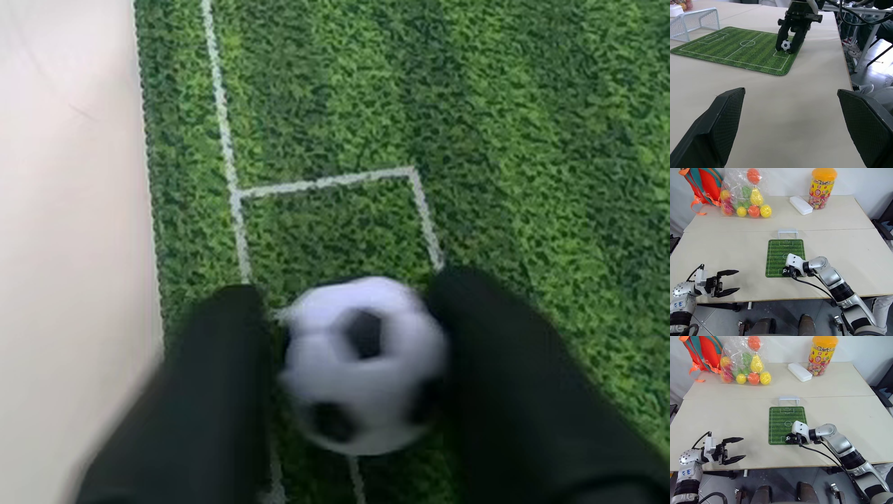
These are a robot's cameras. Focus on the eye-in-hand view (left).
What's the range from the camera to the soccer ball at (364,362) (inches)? 3.3 in
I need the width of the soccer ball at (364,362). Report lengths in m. 0.021 m
